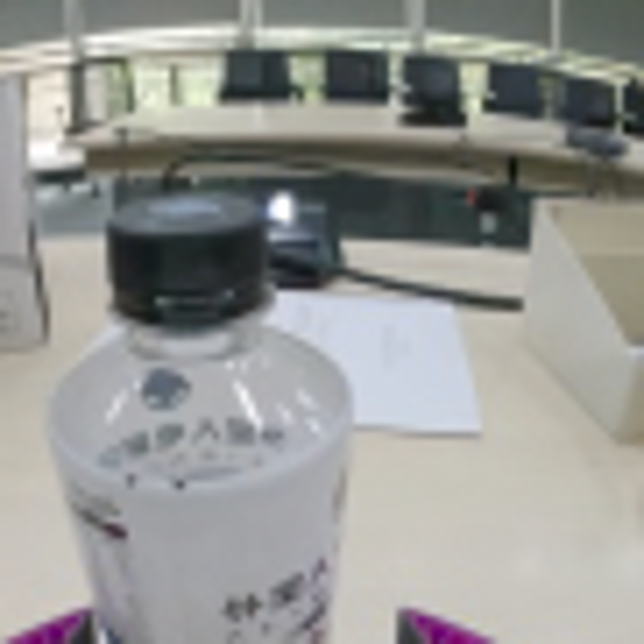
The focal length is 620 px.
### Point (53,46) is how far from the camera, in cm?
432.6 centimetres

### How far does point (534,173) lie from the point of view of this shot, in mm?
1703 millimetres

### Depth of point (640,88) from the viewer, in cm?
485.9 centimetres

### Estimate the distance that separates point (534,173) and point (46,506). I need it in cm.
168.6 centimetres

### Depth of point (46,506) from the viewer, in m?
0.307 metres

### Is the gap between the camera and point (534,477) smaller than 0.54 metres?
Yes

